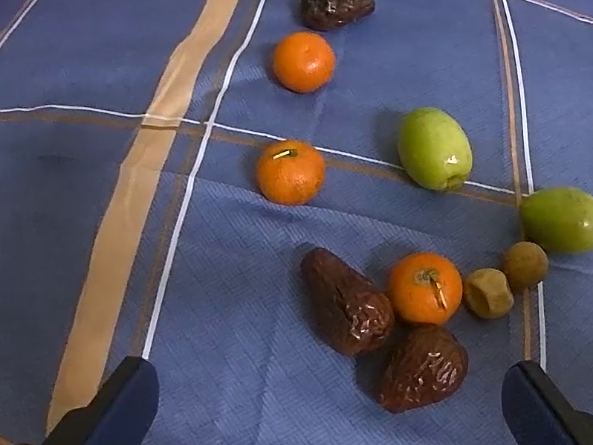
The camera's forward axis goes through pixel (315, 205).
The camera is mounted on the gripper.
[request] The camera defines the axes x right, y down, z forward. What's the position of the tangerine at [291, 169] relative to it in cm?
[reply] (-1.7, -3.0, 22.5)
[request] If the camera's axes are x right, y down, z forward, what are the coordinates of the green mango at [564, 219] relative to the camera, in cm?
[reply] (12.7, -0.5, 21.9)
